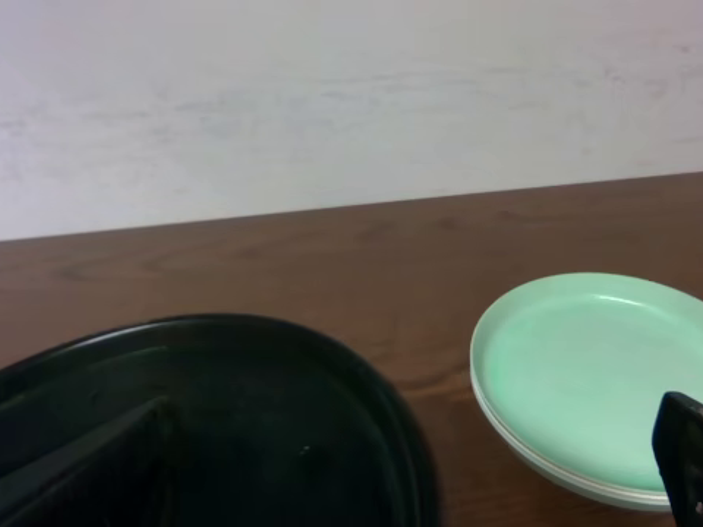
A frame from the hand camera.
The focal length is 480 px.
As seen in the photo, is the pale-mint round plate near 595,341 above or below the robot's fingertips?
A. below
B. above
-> B
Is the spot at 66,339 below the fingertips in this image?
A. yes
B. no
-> B
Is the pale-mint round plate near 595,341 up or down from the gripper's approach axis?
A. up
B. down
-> B
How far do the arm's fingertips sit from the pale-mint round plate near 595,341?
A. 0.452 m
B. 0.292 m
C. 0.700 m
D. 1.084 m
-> B
